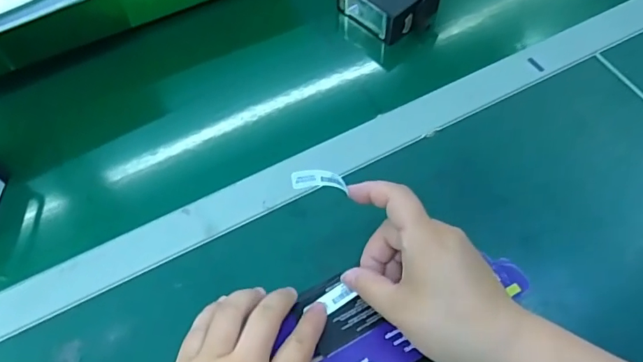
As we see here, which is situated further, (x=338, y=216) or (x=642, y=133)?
(x=642, y=133)

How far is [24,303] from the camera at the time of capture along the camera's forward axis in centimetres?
40.0

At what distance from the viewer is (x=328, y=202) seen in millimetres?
430

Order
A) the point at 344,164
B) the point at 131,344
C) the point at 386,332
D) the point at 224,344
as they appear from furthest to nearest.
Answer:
the point at 344,164, the point at 131,344, the point at 386,332, the point at 224,344

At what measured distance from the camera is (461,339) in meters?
0.288

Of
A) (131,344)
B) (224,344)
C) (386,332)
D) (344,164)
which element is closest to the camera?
(224,344)

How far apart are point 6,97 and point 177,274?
301 millimetres

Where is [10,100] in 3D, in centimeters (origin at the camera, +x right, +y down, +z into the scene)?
(-33.5, -8.7, 52.9)

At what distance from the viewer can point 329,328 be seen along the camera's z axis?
34.3 cm

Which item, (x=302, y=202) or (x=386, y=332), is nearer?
(x=386, y=332)

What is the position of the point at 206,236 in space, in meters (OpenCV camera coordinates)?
(-0.099, 0.048, 0.423)

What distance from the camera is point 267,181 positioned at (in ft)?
1.463

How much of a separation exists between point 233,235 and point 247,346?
5.57 inches

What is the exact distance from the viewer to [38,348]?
0.385m

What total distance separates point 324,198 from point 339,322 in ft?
0.393

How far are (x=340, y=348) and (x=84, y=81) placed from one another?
408 millimetres

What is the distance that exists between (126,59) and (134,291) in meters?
0.277

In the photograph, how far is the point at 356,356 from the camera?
33.3 cm

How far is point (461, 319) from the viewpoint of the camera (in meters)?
0.287

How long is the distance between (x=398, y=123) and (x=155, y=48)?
0.935ft

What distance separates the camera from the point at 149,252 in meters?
0.413

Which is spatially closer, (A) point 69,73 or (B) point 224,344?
(B) point 224,344

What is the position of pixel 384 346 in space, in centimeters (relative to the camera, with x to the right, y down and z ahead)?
(4.3, 11.3, 33.5)
